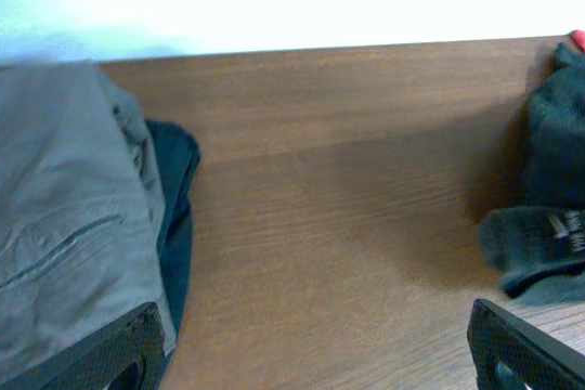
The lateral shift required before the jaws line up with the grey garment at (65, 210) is 17.6 centimeters to the left.
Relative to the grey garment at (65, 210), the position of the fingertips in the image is lower.
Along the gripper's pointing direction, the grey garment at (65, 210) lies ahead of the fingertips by 14.3 centimeters.
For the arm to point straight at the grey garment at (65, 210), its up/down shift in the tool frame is 4.4 centimeters down.
